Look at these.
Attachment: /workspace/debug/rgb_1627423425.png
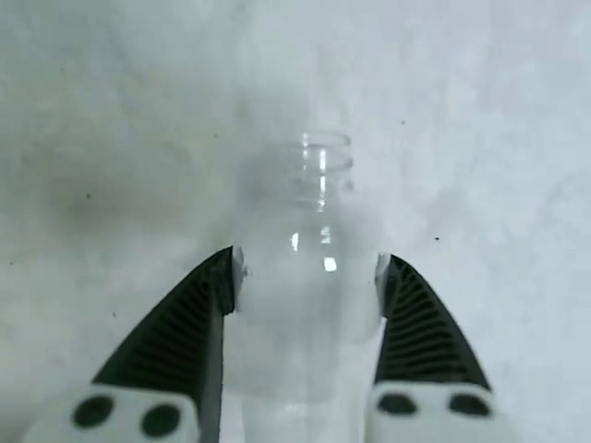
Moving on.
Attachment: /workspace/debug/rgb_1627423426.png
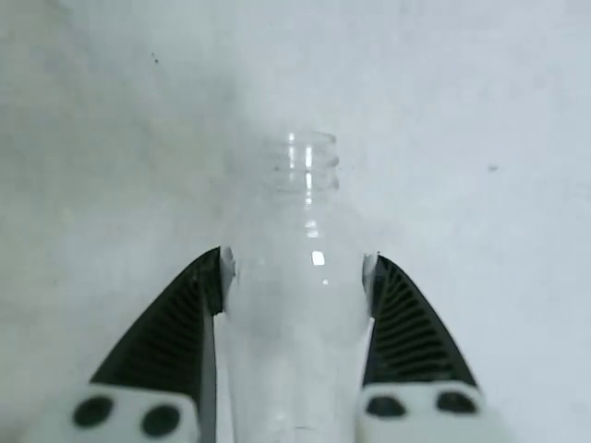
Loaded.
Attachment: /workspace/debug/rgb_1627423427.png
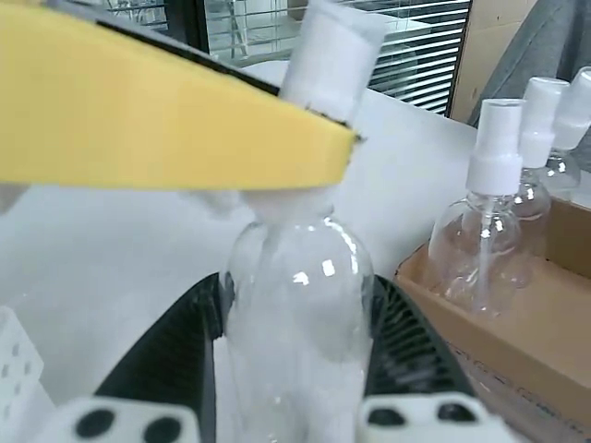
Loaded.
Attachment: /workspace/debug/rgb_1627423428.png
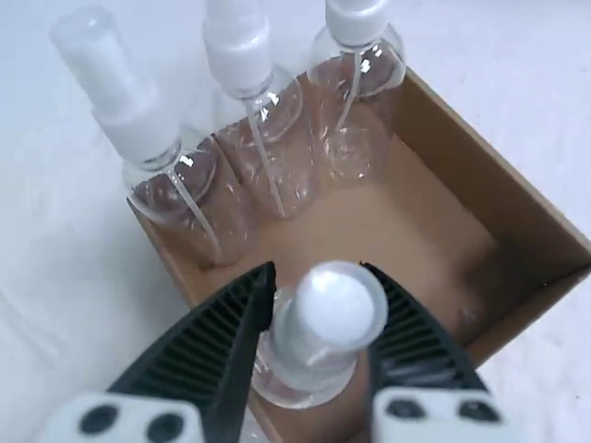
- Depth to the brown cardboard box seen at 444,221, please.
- 9.8 inches
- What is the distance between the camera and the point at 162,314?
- 9.3 inches
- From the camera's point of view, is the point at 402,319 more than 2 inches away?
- yes
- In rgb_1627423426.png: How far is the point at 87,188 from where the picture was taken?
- 6.1 inches
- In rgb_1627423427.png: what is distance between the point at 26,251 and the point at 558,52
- 20.5 inches
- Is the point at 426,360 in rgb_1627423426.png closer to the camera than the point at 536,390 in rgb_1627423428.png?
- yes
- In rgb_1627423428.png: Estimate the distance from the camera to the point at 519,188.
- 7.8 inches
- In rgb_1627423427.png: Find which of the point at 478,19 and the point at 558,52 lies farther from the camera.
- the point at 478,19
